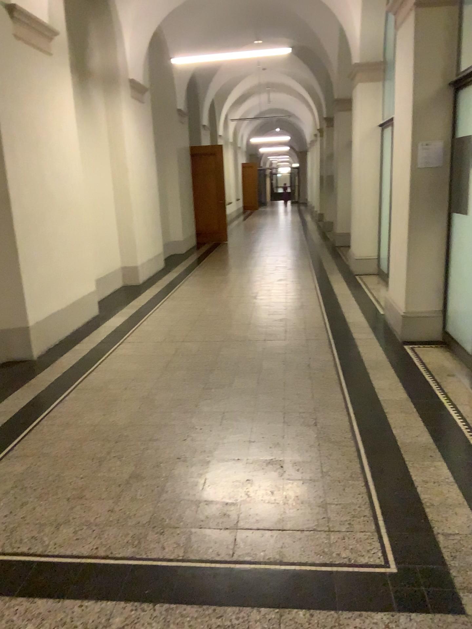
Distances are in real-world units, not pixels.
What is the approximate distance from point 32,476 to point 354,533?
170cm

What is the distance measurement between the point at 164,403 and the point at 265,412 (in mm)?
729

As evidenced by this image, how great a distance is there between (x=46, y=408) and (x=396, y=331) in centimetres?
311

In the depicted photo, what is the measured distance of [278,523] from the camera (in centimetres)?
233

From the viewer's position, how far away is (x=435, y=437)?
3.01 meters

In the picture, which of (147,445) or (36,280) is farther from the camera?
(36,280)

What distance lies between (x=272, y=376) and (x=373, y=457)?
1.37m

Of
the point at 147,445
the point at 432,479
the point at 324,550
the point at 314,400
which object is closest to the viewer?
the point at 324,550

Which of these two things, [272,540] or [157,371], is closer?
[272,540]

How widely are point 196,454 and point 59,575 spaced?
103 centimetres

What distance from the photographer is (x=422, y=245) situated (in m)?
4.63

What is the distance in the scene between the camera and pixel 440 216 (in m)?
4.59

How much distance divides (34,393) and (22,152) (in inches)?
83.6

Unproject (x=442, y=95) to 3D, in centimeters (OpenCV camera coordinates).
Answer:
(171, -180, 435)

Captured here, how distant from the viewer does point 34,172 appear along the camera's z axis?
15.7ft

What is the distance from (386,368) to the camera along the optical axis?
413 centimetres

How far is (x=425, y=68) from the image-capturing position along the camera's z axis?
4297mm

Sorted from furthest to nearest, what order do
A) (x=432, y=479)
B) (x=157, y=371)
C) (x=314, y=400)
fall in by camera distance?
(x=157, y=371) > (x=314, y=400) > (x=432, y=479)

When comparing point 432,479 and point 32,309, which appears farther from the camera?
point 32,309

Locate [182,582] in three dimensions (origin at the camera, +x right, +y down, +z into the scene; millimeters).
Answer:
(-210, 1030, 1997)

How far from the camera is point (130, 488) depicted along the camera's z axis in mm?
2643

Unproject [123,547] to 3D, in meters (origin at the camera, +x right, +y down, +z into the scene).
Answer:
(-0.48, 0.99, 2.21)

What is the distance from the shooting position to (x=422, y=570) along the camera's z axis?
201 centimetres
